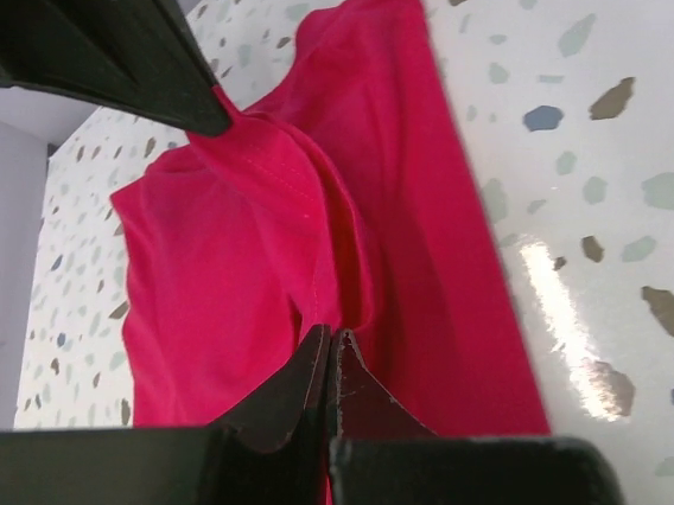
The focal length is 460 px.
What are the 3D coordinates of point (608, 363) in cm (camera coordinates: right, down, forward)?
(9.0, 3.7, 14.7)

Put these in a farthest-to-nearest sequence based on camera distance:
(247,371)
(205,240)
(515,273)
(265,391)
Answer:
1. (205,240)
2. (247,371)
3. (515,273)
4. (265,391)

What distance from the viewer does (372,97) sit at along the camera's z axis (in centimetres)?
23.9

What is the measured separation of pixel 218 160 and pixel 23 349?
36.6cm

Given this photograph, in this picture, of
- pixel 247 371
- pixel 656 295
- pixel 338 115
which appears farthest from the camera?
pixel 338 115

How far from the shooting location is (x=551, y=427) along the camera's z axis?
0.500 ft

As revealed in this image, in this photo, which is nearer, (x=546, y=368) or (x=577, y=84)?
(x=546, y=368)

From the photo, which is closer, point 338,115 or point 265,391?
point 265,391

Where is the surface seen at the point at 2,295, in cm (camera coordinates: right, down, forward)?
(-34.7, 4.5, 49.1)

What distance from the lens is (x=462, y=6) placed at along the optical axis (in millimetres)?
232

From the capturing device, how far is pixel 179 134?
1.235ft

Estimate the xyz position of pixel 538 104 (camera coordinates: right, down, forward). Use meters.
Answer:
(0.084, -0.062, 0.190)

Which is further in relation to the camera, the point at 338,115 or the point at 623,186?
the point at 338,115

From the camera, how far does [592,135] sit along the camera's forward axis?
17.2 cm

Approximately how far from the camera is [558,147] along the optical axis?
0.179m

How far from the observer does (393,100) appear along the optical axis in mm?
230

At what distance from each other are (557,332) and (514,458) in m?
0.145

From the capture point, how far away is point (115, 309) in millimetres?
362

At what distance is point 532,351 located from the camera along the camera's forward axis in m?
0.164

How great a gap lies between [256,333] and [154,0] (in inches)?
5.90

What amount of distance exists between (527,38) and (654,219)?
102 millimetres

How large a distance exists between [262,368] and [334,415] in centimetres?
15.1

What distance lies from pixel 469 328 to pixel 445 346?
12 mm
